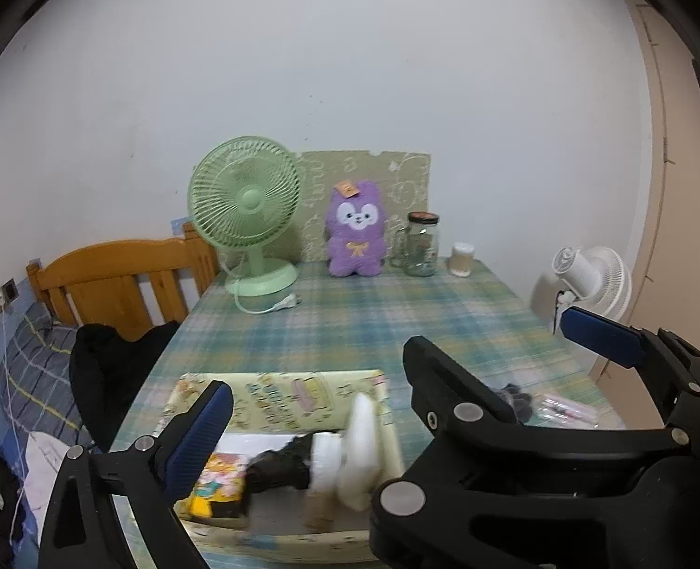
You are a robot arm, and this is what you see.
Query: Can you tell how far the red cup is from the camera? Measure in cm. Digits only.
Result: not found
Query: So how far is the spot at (111,280) from the spot at (414,108)? Measure in cm. Digits only.
Result: 99.9
Query: Point to the cream patterned box, then give the depth in cm.
Result: (387,426), 19.4 cm
Query: Estimate depth: the spot at (439,81). Measure in cm. Digits only.
Result: 55.5
Query: Does the photo show a purple plush?
Result: yes
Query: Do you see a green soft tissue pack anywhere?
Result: no
Query: Estimate the distance between the camera and the small cup at (462,259). Measure in cm. Digits only.
Result: 64.3
Query: Where in the image do you see the yellow packet, and how far from the camera (in cm)?
Result: (220,482), 19.1 cm
